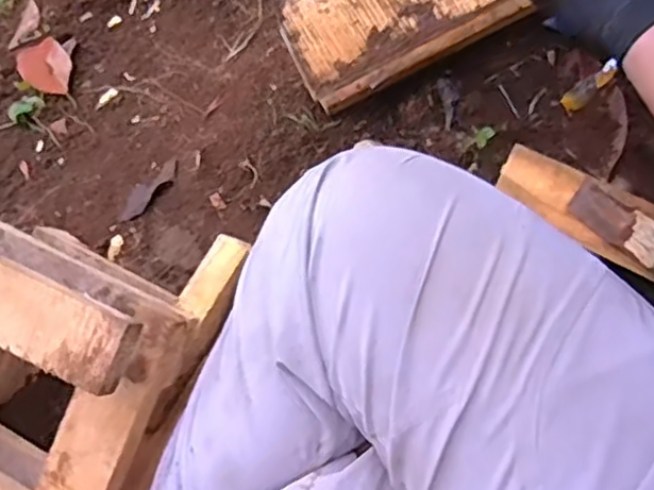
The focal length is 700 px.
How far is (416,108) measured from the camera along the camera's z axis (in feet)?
2.308

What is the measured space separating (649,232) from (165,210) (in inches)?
18.72

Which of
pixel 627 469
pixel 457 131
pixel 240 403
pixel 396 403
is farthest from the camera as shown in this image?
pixel 457 131

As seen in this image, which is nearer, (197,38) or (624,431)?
(624,431)

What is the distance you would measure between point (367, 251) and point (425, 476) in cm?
16.7

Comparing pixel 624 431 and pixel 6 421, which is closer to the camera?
pixel 624 431

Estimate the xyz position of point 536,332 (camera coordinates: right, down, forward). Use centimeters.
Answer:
(13.5, 5.5, 44.0)

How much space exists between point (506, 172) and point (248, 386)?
31.0cm

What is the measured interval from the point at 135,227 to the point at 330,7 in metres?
0.323

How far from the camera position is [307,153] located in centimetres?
71.0

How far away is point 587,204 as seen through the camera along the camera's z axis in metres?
0.610

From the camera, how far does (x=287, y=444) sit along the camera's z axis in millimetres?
536

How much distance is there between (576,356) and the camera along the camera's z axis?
43.7cm

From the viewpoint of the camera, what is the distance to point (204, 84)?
2.606 feet

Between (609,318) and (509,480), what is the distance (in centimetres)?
12.6

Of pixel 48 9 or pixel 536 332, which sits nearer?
pixel 536 332

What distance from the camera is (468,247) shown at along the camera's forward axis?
450 mm

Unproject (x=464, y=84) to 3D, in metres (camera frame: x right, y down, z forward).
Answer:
(0.143, -0.167, 0.704)

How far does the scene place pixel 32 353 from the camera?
0.546 meters

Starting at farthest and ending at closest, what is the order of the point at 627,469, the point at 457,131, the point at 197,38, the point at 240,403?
the point at 197,38 → the point at 457,131 → the point at 240,403 → the point at 627,469

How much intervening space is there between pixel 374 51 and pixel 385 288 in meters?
0.219

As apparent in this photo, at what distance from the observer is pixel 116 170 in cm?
83.0

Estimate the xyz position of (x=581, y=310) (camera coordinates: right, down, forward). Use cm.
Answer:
(16.8, 4.3, 45.0)
